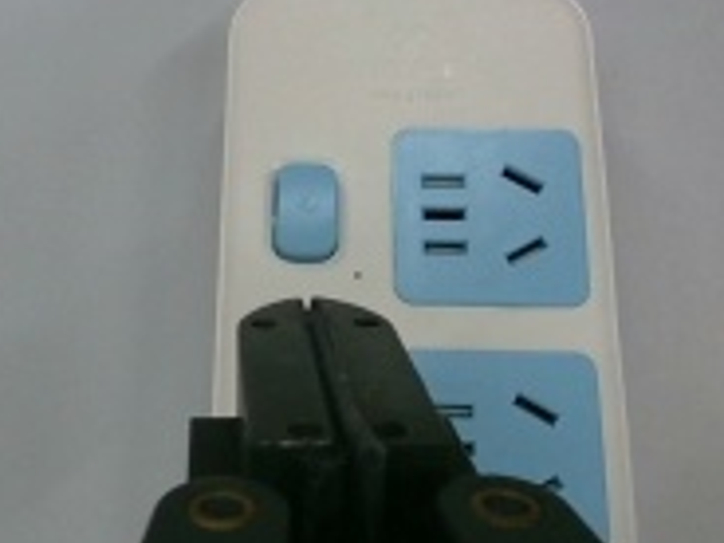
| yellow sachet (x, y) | not in this picture |
| pixel of the strip | x=411, y=57 |
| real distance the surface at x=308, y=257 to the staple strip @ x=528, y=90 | staple strip not visible |
